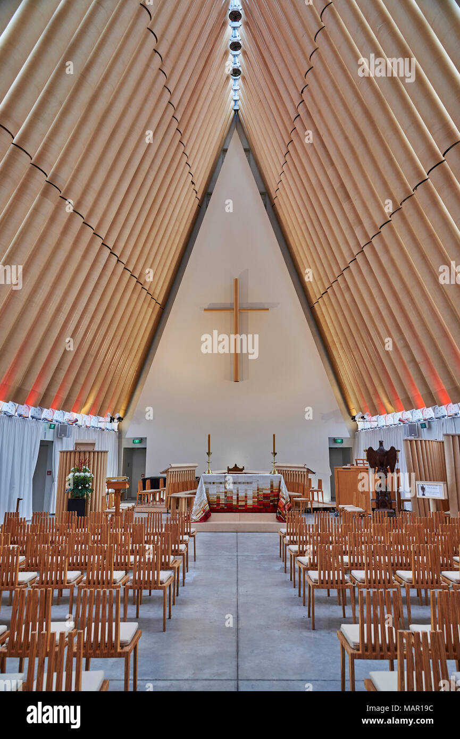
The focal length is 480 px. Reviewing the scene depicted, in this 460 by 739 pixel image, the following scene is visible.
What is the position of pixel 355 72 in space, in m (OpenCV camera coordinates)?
(2.20, -5.21, 8.34)

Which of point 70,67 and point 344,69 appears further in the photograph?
point 344,69

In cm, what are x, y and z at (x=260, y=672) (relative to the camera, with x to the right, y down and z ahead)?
(23, 224, 351)

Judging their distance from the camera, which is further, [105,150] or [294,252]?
[294,252]

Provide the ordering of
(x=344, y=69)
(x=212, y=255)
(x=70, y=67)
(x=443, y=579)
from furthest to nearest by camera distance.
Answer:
(x=212, y=255) > (x=344, y=69) > (x=70, y=67) > (x=443, y=579)

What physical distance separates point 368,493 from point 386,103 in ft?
25.2

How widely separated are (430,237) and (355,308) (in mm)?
4472

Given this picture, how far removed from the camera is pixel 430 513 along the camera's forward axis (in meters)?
8.82

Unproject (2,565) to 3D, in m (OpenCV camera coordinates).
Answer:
(-2.11, 1.83, 4.43)

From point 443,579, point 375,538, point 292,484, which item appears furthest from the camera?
point 292,484

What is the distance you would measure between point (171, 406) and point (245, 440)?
2733 mm

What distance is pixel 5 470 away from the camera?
988 centimetres

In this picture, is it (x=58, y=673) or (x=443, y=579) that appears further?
(x=443, y=579)

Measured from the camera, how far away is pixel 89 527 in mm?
6004

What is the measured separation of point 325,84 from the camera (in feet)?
31.2

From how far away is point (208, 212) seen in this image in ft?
55.7

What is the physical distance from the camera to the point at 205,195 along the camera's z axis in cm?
1733

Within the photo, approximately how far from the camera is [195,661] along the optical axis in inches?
147

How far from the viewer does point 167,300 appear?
55.8 ft

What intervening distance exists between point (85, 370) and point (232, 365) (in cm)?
552

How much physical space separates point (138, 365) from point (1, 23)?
1129 centimetres

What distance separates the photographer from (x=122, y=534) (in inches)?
219

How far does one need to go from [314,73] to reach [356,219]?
3.11 metres
